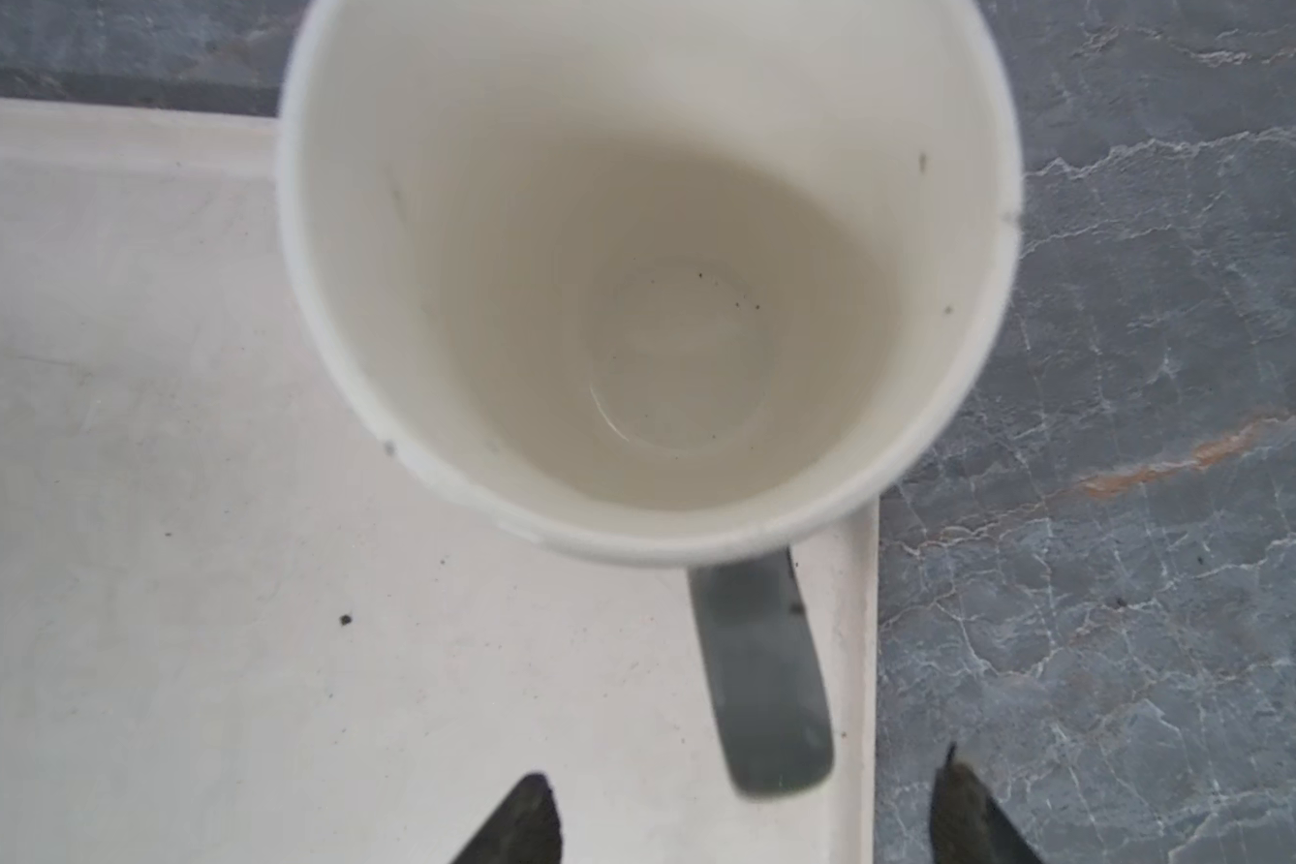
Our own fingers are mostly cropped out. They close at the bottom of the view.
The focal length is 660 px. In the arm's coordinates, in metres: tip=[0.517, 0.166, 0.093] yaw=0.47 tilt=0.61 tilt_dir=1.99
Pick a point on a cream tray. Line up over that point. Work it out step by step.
Cream tray: pixel (88, 586)
Going straight down, the gripper lands at: (723, 695)
Error right in the image ≈ -0.153 m
Error up in the image ≈ 0.026 m
Image right, in the arm's axes = (cos(yaw), sin(yaw)) = (cos(0.47), sin(0.47)) = (0.892, 0.453)
Image up, in the arm's axes = (-sin(yaw), cos(yaw)) = (-0.453, 0.892)
Move = error right × image right + error up × image up = -0.153 × (0.892, 0.453) + 0.026 × (-0.453, 0.892) = (-0.148, -0.046) m
New position = tip + move = (0.517, 0.166) + (-0.148, -0.046) = (0.369, 0.120) m
Length of the move = √((-0.148)² + (-0.046)²) = 0.155 m
Already lined up (within 0.02 m)? 0.155 ≥ 0.02, so no
